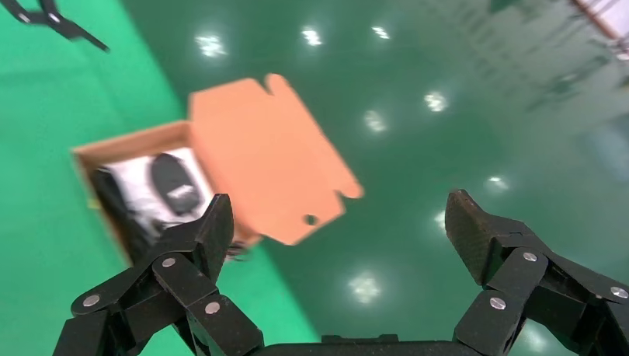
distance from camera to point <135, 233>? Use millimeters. 497
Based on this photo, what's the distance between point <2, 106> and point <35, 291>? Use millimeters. 293
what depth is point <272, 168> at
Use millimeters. 595
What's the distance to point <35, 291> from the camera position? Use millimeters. 418
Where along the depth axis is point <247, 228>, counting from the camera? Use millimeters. 546
